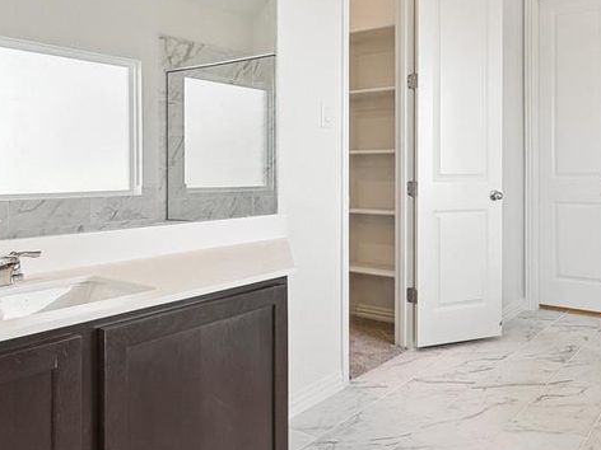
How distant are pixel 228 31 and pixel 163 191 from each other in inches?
25.7

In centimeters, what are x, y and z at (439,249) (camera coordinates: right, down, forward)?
(80, 14, 330)

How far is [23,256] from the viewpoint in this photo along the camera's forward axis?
1.55 meters

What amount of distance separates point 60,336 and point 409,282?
7.74 ft

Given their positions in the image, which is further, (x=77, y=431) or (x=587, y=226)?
(x=587, y=226)

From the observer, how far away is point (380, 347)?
341cm

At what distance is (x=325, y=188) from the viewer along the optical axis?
8.68 feet

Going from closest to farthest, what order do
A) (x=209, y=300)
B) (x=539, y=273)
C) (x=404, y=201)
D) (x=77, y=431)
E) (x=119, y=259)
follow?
1. (x=77, y=431)
2. (x=209, y=300)
3. (x=119, y=259)
4. (x=404, y=201)
5. (x=539, y=273)

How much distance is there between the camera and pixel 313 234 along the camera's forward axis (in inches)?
102

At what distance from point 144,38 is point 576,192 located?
315cm

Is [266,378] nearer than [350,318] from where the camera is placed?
Yes

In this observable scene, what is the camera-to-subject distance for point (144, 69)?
188 centimetres

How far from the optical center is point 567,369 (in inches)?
114

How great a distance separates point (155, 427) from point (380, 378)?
1712 mm

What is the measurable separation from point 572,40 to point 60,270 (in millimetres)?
3579

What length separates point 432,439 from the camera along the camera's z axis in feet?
7.38

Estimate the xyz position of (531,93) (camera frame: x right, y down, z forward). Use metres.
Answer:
(1.66, -0.94, 3.97)

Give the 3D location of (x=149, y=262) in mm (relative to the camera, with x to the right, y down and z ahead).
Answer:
(-432, 104, 1812)

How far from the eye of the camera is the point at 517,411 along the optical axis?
2451 mm

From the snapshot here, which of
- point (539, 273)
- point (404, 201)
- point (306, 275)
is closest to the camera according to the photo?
point (306, 275)

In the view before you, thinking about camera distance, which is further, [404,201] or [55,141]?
[404,201]

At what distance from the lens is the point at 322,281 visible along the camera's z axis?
2.67 m

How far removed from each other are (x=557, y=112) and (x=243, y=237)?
9.05 ft
